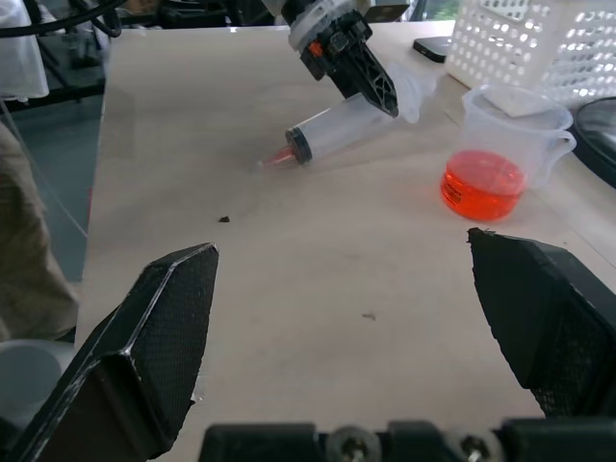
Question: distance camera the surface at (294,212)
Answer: About 31.0 cm.

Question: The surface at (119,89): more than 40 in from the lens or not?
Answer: No.

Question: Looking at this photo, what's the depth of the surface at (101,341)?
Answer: About 6.1 cm.

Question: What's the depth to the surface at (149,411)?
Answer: About 6.5 cm.

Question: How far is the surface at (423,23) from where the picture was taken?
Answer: About 67.7 cm.

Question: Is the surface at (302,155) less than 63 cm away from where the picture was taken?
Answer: Yes.

